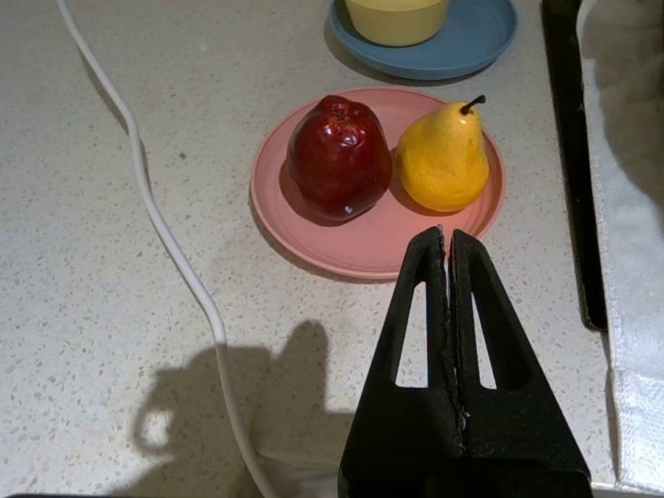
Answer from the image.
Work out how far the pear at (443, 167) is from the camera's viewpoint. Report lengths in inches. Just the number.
12.8

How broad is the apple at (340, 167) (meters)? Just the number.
0.069

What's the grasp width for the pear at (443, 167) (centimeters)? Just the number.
6.1

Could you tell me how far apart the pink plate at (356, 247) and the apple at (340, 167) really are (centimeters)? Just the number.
6.0

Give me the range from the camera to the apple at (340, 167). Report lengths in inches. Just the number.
12.2

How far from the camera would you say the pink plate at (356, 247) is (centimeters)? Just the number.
34.0

